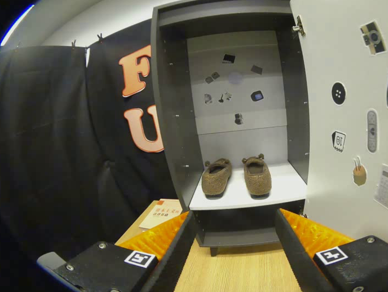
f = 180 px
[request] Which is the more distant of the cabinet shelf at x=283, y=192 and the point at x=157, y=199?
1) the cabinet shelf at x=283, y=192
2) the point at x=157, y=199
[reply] 2) the point at x=157, y=199
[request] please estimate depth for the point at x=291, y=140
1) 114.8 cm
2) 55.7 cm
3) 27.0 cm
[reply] 2) 55.7 cm
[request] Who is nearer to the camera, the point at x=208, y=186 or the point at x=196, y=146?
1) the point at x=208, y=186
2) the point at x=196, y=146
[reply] 1) the point at x=208, y=186
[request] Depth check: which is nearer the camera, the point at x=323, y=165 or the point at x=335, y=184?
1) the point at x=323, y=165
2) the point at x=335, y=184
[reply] 2) the point at x=335, y=184
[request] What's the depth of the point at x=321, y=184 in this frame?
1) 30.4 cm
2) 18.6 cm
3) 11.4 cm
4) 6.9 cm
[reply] 1) 30.4 cm
